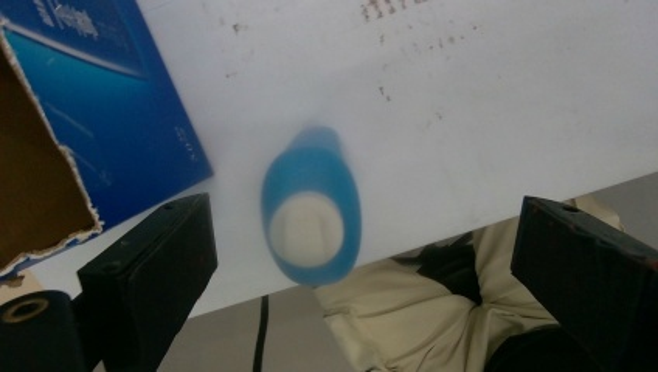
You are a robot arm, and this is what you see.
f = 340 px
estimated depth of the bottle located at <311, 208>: 14.5 cm.
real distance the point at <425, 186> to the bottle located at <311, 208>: 21.5 cm.
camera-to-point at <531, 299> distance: 48.2 cm.
